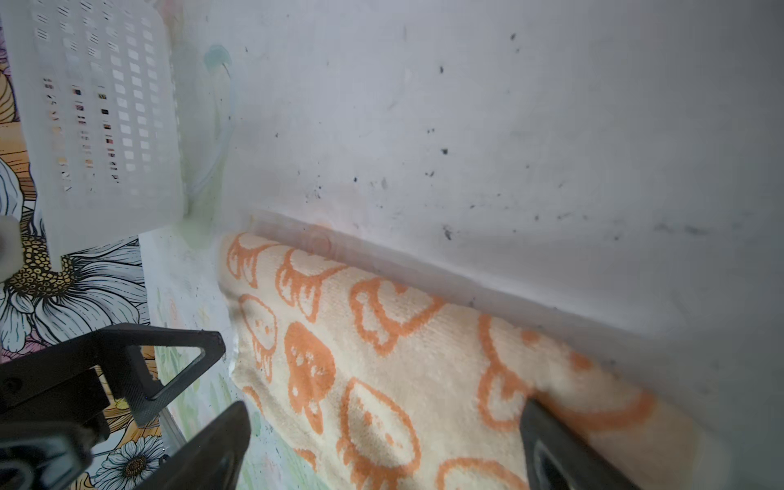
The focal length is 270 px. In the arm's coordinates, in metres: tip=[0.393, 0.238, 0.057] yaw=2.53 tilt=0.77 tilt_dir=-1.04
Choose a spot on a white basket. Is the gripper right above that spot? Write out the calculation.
White basket: at (88, 50)
Going straight down, the gripper lands at: (424, 379)
Gap right in the image ~ -0.291 m
Gap up in the image ~ 0.185 m
Image right, in the arm's axes = (cos(yaw), sin(yaw)) = (cos(2.53), sin(2.53)) = (-0.819, 0.574)
Image up, in the arm's axes = (-sin(yaw), cos(yaw)) = (-0.574, -0.819)
Move = gap right * image right + gap up * image up = -0.291 * (-0.819, 0.574) + 0.185 * (-0.574, -0.819) = (0.132, -0.319) m
New position = tip + move = (0.393, 0.238) + (0.132, -0.319) = (0.525, -0.081) m
Length of the move = sqrt(0.132**2 + (-0.319)**2) = 0.345 m
Lined up (within 0.02 m)? 0.345 >= 0.02, so no
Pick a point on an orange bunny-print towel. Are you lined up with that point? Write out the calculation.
Orange bunny-print towel: at (390, 380)
Going straight down, the gripper lands at: (424, 379)
Gap right in the image ~ -0.018 m
Gap up in the image ~ -0.006 m
Image right, in the arm's axes = (cos(yaw), sin(yaw)) = (cos(2.53), sin(2.53)) = (-0.819, 0.574)
Image up, in the arm's axes = (-sin(yaw), cos(yaw)) = (-0.574, -0.819)
Move = gap right * image right + gap up * image up = -0.018 * (-0.819, 0.574) + (-0.006) * (-0.574, -0.819) = (0.018, -0.005) m
New position = tip + move = (0.393, 0.238) + (0.018, -0.005) = (0.411, 0.233) m
Length of the move = sqrt(0.018**2 + (-0.005)**2) = 0.019 m
Lined up (within 0.02 m)? 0.019 < 0.02, so yes
